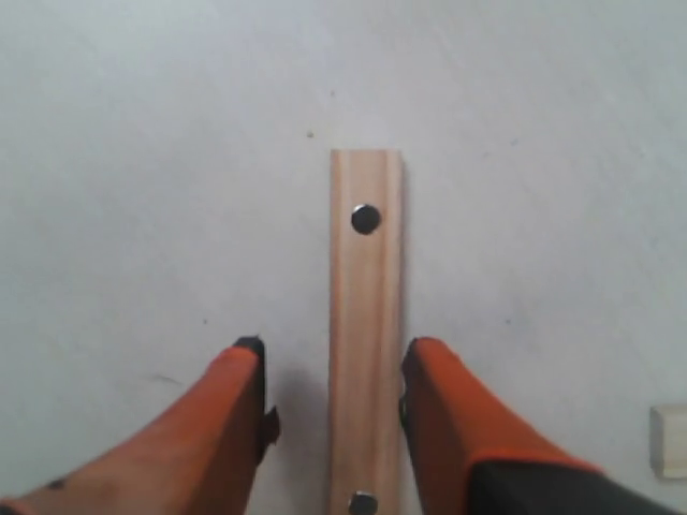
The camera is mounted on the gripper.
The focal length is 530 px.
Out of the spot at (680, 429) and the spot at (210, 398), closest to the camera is the spot at (210, 398).
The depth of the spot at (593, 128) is thirteen centimetres.
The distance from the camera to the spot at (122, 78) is thirteen centimetres.
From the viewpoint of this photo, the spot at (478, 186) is thirteen centimetres away.
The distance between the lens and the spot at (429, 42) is thirteen centimetres.
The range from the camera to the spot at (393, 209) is twelve centimetres.
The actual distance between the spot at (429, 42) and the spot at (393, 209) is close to four centimetres.
